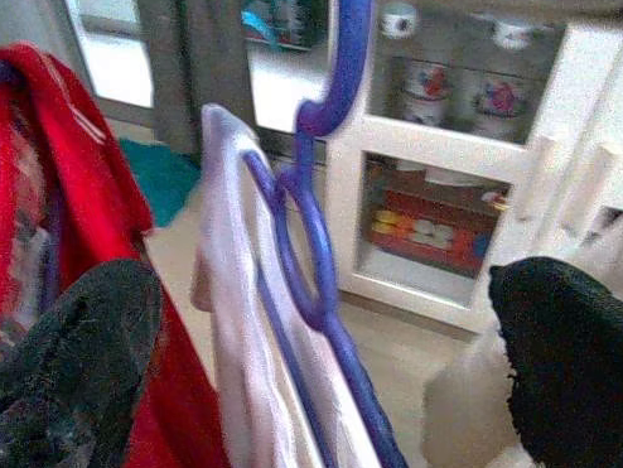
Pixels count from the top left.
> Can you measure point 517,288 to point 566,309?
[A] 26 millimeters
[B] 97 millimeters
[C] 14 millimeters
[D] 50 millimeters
C
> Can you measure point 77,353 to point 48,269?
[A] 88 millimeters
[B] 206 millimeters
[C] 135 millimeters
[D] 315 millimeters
B
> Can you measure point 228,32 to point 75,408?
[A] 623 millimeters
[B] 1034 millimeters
B
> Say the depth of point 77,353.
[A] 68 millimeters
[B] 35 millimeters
A
